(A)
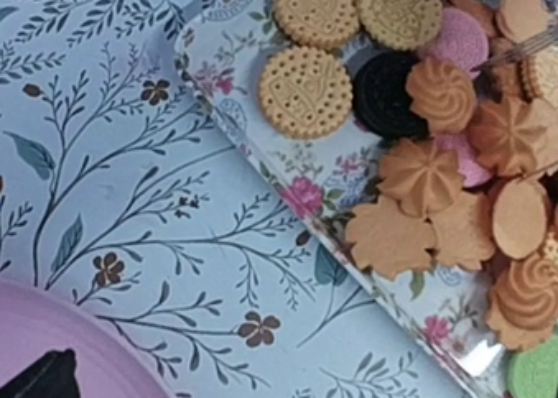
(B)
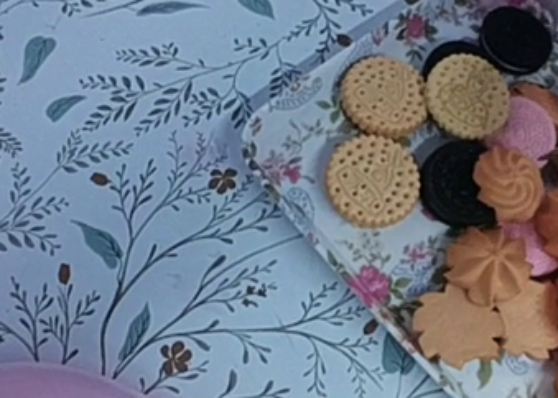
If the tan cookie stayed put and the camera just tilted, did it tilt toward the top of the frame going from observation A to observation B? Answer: Yes
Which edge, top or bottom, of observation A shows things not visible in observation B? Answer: Bottom
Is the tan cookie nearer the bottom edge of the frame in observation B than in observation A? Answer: Yes
